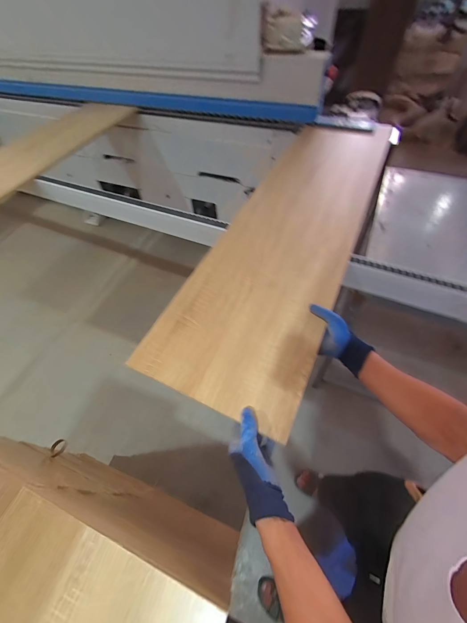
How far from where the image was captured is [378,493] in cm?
55.9

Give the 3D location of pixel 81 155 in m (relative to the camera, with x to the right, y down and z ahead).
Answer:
(-1.023, -1.050, 1.759)

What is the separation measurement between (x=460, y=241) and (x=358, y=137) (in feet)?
1.892

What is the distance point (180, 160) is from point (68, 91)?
0.772 meters

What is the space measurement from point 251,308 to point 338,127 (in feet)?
3.234

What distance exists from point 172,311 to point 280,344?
0.268m

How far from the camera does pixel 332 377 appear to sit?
127.2 cm

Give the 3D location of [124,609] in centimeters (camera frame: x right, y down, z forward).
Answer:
(-14.4, 39.3, 34.5)

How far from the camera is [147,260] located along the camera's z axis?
1.914 meters

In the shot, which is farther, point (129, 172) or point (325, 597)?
point (129, 172)

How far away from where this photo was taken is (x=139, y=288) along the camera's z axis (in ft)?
6.534

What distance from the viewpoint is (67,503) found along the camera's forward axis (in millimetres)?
449

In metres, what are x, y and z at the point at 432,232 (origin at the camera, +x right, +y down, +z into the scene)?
(0.786, -0.311, 1.031)

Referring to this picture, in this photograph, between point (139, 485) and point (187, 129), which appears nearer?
point (139, 485)

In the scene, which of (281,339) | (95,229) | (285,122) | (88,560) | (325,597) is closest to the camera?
(325,597)

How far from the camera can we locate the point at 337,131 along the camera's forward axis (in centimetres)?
108.6

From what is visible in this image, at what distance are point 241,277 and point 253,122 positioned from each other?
980mm

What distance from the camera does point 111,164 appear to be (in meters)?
1.773

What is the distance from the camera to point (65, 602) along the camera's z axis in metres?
0.352

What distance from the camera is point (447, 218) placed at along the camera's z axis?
3.293 ft

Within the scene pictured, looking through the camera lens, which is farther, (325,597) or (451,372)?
(451,372)

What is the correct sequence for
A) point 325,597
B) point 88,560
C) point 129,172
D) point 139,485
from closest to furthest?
point 325,597, point 88,560, point 139,485, point 129,172

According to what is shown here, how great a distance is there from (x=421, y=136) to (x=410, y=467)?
7.962 ft
